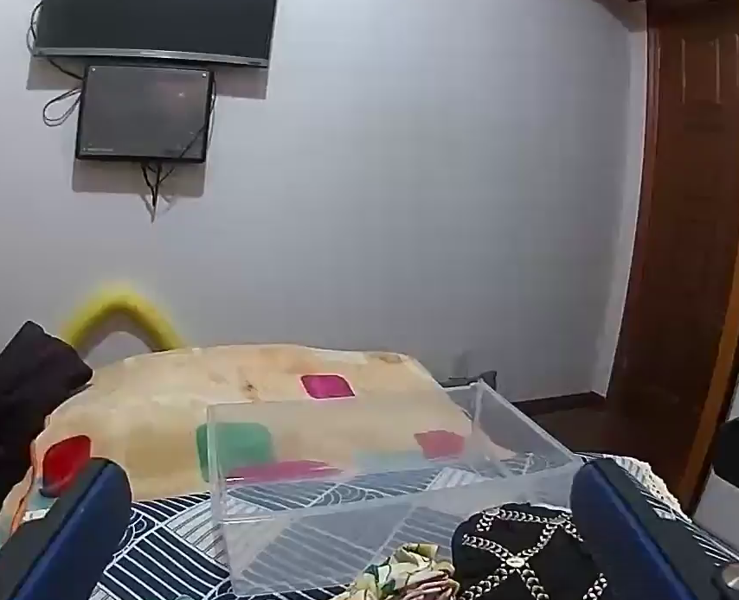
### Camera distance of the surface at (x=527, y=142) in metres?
Roughly 1.99 m.

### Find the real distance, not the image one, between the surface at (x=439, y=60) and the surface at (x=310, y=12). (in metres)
Roughly 0.50 m.

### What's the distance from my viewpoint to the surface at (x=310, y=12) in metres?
Roughly 1.56 m.

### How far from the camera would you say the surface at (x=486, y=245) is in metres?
Roughly 2.01 m.

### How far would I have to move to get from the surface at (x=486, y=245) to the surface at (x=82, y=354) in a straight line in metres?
Roughly 1.50 m.

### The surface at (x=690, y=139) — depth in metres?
Roughly 1.92 m.

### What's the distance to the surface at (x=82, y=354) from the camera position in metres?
Roughly 1.49 m.

